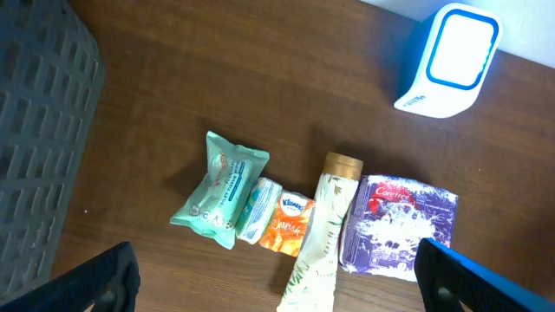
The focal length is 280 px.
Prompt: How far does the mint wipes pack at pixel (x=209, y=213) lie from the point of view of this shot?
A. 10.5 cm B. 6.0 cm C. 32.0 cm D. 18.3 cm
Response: C

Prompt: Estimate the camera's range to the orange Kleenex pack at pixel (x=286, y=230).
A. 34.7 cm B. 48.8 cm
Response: A

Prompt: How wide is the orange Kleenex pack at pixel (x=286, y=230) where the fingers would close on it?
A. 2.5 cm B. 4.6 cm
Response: B

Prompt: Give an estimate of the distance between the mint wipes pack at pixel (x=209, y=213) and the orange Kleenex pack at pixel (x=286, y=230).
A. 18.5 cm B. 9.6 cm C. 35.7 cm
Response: B

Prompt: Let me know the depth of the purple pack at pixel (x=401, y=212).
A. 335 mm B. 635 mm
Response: A

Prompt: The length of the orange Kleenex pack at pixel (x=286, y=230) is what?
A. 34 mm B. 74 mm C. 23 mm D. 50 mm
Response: B

